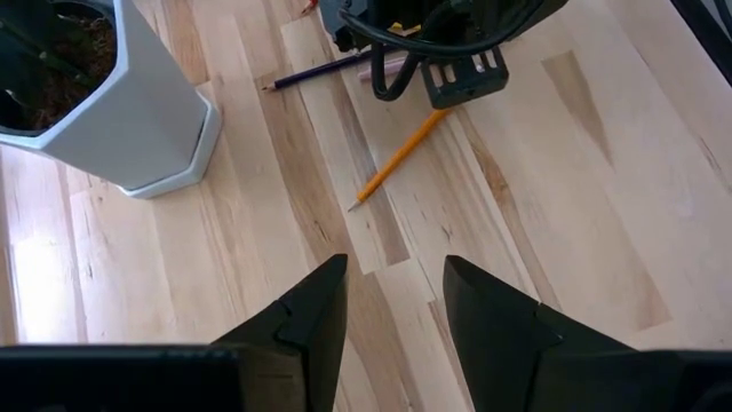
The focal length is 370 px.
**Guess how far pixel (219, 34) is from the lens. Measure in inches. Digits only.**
16.1

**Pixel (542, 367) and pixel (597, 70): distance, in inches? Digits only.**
14.9

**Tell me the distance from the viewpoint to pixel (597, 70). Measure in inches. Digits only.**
13.7

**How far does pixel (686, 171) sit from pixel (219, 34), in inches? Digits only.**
18.9

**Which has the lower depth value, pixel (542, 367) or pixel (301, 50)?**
pixel (542, 367)

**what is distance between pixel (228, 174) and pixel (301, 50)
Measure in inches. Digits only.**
6.0

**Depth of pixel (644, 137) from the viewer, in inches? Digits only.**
13.0

